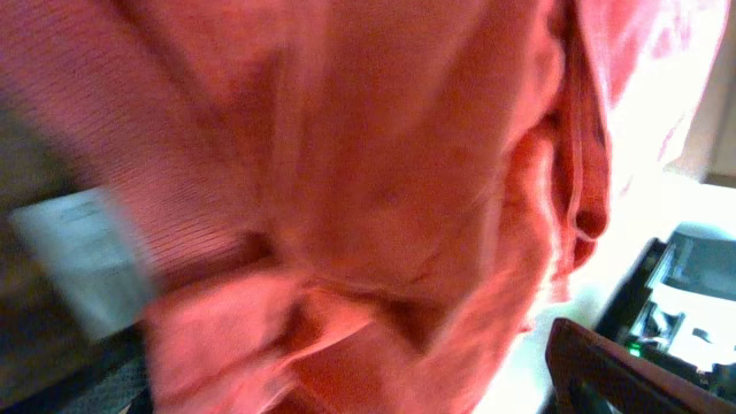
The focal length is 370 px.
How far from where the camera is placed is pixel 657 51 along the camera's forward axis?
227 mm

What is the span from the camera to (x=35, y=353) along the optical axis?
0.077 m

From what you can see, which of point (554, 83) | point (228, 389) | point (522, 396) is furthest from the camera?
point (522, 396)

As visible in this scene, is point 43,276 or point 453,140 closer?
point 43,276

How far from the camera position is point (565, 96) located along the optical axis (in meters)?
0.170

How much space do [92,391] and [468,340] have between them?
0.108m

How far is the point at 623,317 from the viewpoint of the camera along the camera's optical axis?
0.424 m

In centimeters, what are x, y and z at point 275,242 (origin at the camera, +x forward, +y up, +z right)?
(9.3, -0.9, -2.3)

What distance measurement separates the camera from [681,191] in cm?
53.1

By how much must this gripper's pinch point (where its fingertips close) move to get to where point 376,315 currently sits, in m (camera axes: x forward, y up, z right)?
(0.009, 0.003, 0.003)

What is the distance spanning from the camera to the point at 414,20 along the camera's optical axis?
0.317ft

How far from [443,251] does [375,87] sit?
0.150 ft

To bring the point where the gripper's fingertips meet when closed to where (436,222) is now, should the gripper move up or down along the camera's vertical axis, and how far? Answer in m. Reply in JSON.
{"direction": "up", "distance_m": 0.030}

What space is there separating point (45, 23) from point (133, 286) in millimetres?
55

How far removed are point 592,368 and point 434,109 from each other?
71 mm

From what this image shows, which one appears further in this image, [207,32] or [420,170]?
[420,170]

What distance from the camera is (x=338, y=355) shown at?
11.0 cm

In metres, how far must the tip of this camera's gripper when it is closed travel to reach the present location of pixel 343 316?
0.009

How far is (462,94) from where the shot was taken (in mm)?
104

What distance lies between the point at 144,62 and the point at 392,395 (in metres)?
0.111

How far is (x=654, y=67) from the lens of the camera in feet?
0.763

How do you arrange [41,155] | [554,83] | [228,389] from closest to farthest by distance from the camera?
1. [41,155]
2. [228,389]
3. [554,83]

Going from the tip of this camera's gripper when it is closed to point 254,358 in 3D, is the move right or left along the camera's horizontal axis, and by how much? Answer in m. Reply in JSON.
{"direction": "left", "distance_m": 0.029}

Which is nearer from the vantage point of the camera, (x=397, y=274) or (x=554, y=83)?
(x=397, y=274)

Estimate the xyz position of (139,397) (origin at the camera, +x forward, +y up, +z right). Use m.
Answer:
(0.079, -0.040, -0.049)

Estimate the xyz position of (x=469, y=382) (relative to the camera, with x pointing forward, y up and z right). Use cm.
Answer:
(13.2, -6.2, 3.6)

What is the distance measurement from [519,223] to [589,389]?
2.84 inches
